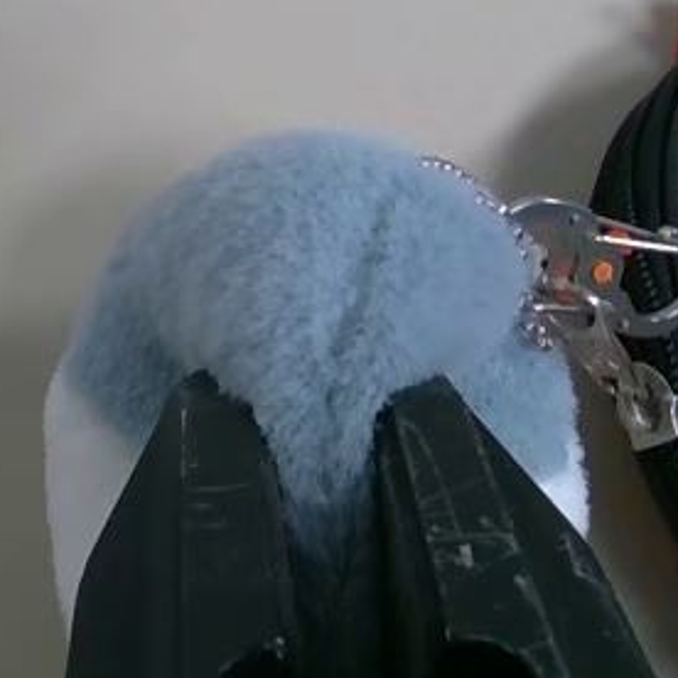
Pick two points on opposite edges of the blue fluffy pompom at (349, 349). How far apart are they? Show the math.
Physical size ~ 5.0 cm
Edge pixels: (45, 407), (520, 317)
Apparent size = sqrt((520 - 45)**2 + (407 - 317)**2) = 483 px
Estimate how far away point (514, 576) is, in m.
0.064
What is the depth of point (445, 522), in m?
0.068
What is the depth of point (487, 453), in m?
0.074
